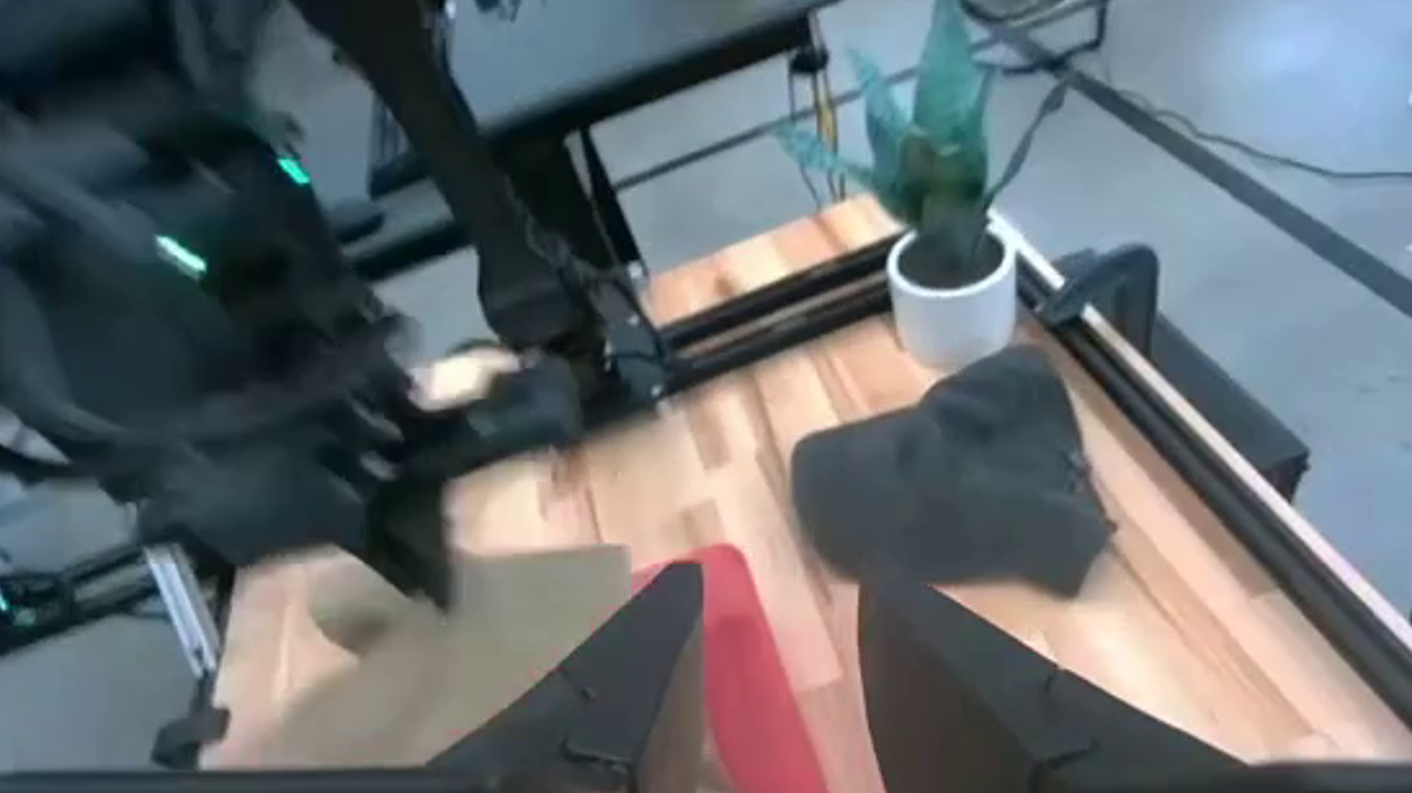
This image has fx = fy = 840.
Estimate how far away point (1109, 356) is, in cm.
61.8
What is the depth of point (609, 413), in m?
0.730
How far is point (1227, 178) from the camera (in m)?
2.040
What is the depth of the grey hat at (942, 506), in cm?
57.0
